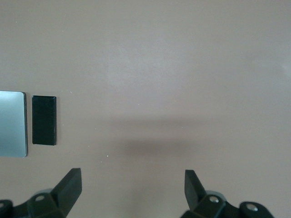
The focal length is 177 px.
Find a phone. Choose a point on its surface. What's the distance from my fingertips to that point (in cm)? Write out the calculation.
Where the fingertips would meet: at (135, 173), depth ≈ 16.4 cm
Phone: at (43, 119), depth ≈ 55.0 cm
Forward = object depth - fingertip depth = 55.0 - 16.4 = 38.6 cm
Right of the fingertips ≈ -31.3 cm
Down from the fingertips ≈ -2.8 cm
Total distance = √(forward² + right² + down²) = √(38.6² + (-31.3)² + (-2.8)²) = 49.8 cm
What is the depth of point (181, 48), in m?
0.53
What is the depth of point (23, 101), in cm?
54.4
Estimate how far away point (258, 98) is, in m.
0.55
